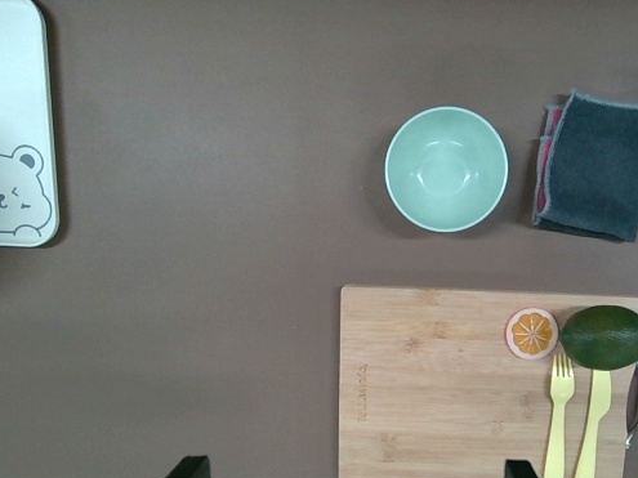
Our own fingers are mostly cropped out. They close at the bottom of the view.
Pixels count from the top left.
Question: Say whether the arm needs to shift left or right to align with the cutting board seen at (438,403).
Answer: Right

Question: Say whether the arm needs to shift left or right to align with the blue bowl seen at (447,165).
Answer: Right

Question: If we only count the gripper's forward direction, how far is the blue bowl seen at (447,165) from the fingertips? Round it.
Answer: 37 cm

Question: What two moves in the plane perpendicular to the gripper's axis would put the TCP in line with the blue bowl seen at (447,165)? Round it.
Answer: Right by 7 cm and up by 15 cm

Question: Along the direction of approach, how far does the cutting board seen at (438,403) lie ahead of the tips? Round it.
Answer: 39 cm

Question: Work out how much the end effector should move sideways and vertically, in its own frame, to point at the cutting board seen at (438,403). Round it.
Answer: Right by 6 cm and down by 11 cm

